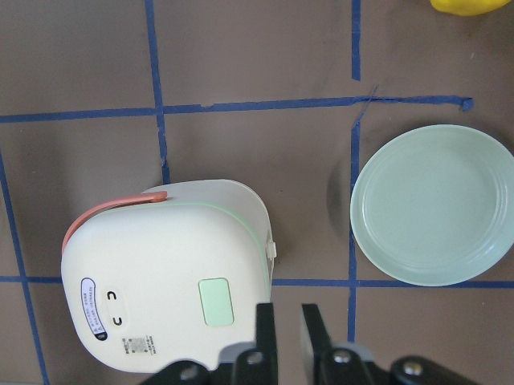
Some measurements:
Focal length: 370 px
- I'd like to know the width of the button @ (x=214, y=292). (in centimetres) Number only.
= 2.6
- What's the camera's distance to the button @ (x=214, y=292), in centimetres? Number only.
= 31.5
